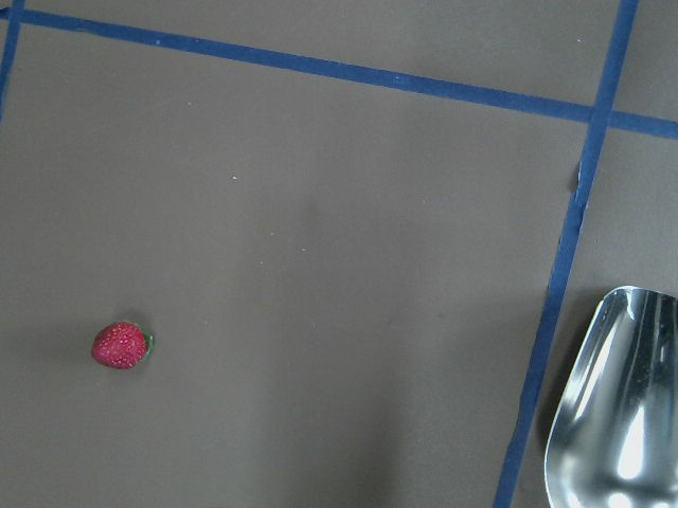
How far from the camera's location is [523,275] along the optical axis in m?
0.297

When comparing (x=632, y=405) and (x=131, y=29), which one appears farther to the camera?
(x=131, y=29)

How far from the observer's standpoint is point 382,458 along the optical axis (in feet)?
1.027

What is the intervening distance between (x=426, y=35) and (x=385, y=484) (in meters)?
0.284

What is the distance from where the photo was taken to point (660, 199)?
28.4 cm

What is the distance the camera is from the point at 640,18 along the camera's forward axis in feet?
0.930

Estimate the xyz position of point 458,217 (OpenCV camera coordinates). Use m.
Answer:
(0.073, -0.022, 0.302)

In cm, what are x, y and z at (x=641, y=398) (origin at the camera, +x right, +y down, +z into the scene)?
(16.8, 8.2, 27.2)

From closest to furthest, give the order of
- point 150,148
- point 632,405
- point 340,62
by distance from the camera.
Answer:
point 632,405 < point 340,62 < point 150,148

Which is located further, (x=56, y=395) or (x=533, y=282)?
(x=56, y=395)

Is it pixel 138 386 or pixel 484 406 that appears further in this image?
pixel 138 386

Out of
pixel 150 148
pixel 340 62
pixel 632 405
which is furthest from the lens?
pixel 150 148

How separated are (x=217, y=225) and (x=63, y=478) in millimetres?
216

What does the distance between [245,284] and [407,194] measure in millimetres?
121

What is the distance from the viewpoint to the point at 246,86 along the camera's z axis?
0.322 m

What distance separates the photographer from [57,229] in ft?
1.135

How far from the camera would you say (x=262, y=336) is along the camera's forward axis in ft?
1.063

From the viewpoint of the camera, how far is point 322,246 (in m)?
0.316

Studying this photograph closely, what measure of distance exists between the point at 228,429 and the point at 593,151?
0.290m

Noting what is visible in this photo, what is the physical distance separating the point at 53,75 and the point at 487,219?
313 mm

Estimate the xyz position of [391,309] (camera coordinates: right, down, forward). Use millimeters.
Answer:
(32, 36, 310)

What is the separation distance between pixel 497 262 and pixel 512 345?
51 millimetres

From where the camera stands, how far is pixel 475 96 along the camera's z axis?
29.9cm
